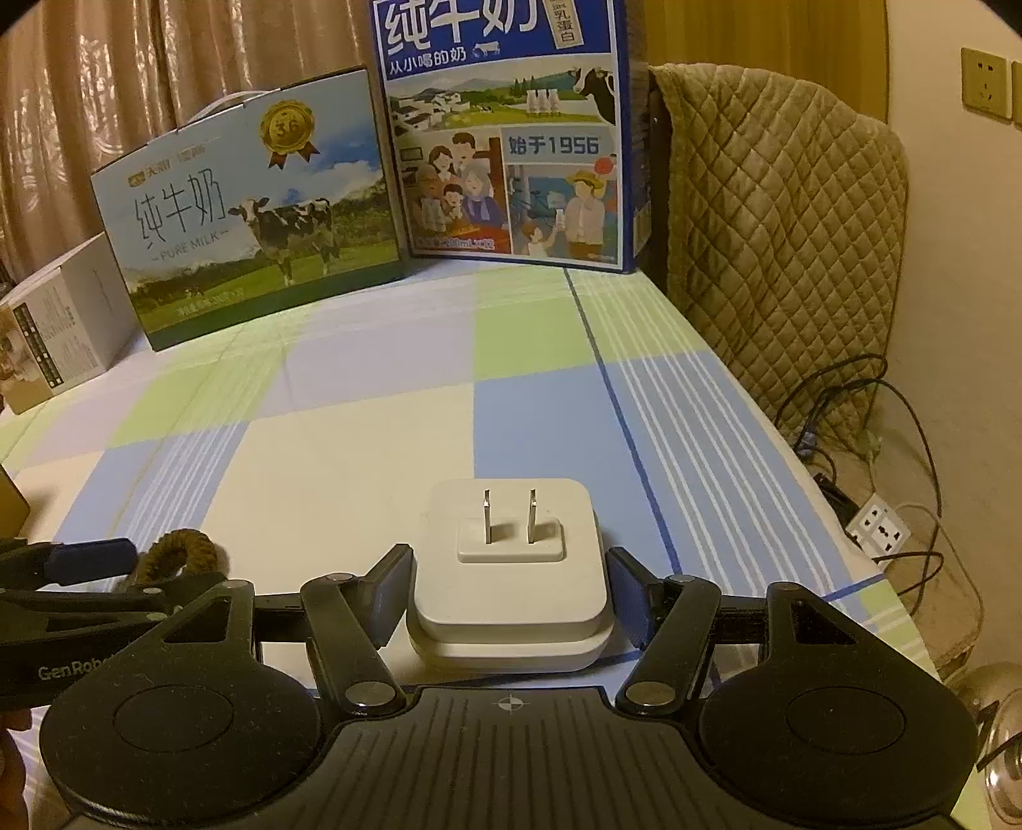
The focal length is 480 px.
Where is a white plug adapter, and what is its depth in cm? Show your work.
Pixel: (509, 586)
Opposite edges: (414, 576), (605, 575)
Size in pixels = sqrt((605 - 414)**2 + (576 - 575)**2) = 191 px
Physical size ~ 4.9 cm
Distance = focal length * physical size / size in pixels = 480 * 4.9 / 191 = 12.3 cm
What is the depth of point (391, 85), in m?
0.33
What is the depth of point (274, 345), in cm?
34.9
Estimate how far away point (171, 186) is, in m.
0.29
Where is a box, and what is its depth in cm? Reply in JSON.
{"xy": [519, 108], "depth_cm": 31.2}
